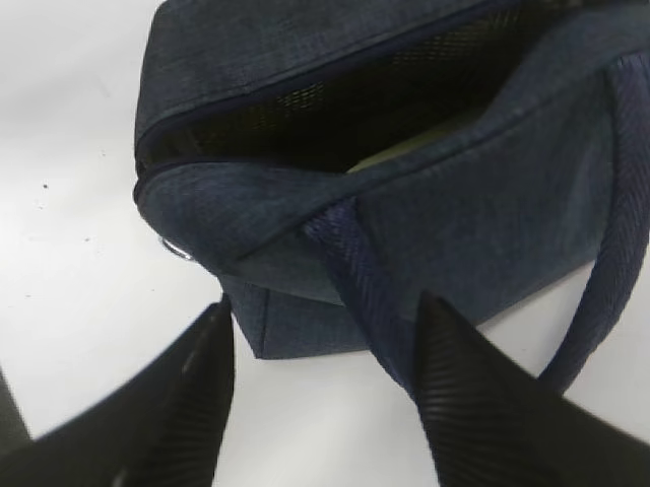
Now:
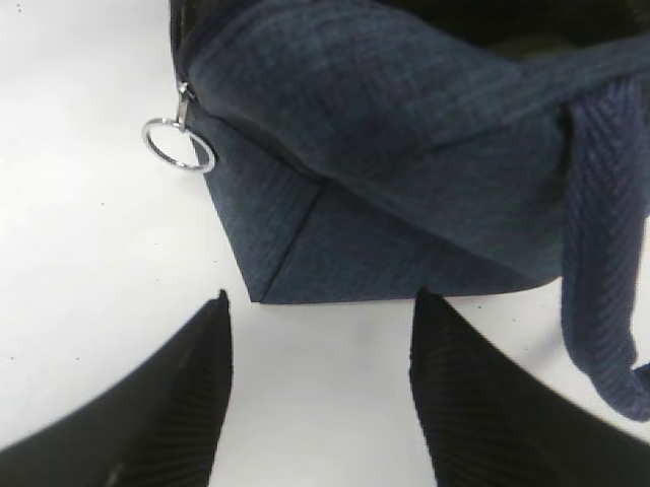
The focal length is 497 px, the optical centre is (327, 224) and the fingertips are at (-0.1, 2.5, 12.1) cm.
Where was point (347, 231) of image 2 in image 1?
[294, 302]
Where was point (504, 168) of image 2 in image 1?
[290, 264]
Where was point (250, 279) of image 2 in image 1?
[249, 341]
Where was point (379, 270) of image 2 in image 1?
[333, 328]
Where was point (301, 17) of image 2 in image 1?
[173, 184]
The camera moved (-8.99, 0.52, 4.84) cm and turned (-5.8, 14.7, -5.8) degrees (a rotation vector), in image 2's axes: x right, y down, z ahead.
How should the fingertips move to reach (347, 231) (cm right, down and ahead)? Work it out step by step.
Match in image 1: (294, 302)
Lens distortion: small
With the camera's turn undone = (294, 302) rotated by (5.8, -14.7, 5.8) degrees = (156, 243)
Disparity in x = 156 - 347 = -191 px
Pixels from centre = 156 - 327 = -171 px
Depth = (focal length · move right - pixels from centre · move ahead) / disparity = (497 · (-8.99) - (-171) · 4.84) / (-191) = (-4468.03 - (-827.64)) / (-191) = -3640.39 / (-191) = 19.1 cm
Right of the camera = (x - centre x) · depth / focal length = (347 - 327) · 19.1 / 497 = 0.8 cm
Down from the camera = (y - centre y) · depth / focal length = (231 - 224) · 19.1 / 497 = 0.3 cm
Offset = (right, down, depth) - fingertips = (0.8, 0.3, 19.1) - (-0.1, 2.5, 12.1) = (0.9, -2.2, 7.0) cm
Is that point where the fingertips would close? no
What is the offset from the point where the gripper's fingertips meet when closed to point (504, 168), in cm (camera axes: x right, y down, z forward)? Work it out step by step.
Match in image 1: (290, 264)
Lens distortion: small
With the camera's turn undone = (290, 264) rotated by (5.8, -14.7, 5.8) degrees = (155, 203)
Disparity in x = 155 - 504 = -349 px
Pixels from centre = 155 - 327 = -172 px
Depth = (focal length · move right - pixels from centre · move ahead) / disparity = (497 · (-8.99) - (-172) · 4.84) / (-349) = (-4468.03 - (-832.48)) / (-349) = -3635.55 / (-349) = 10.4 cm
Right of the camera = (x - centre x) · depth / focal length = (504 - 327) · 10.4 / 497 = 3.7 cm
Down from the camera = (y - centre y) · depth / focal length = (168 - 224) · 10.4 / 497 = -1.2 cm
Offset = (right, down, depth) - fingertips = (3.7, -1.2, 10.4) - (-0.1, 2.5, 12.1) = (3.8, -3.7, -1.7) cm
Is that point where the fingertips would close? no
